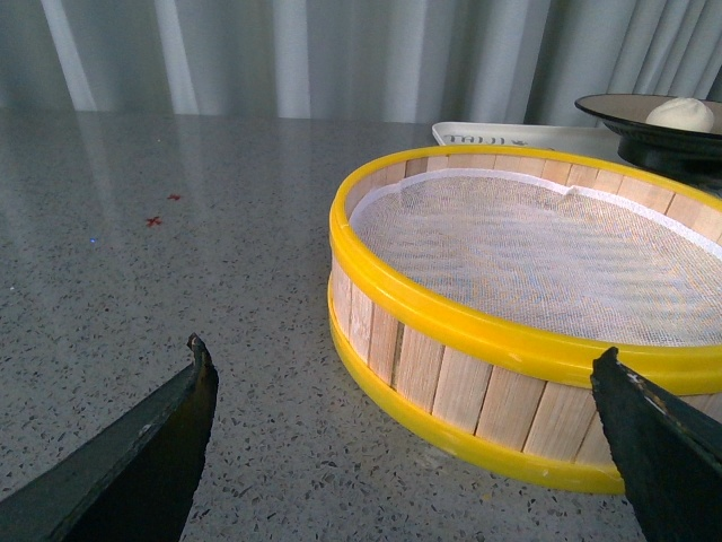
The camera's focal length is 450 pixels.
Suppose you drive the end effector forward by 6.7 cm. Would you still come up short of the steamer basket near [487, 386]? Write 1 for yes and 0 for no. 0
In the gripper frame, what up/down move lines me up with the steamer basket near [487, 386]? down by 4.4 cm
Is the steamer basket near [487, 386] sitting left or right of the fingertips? right
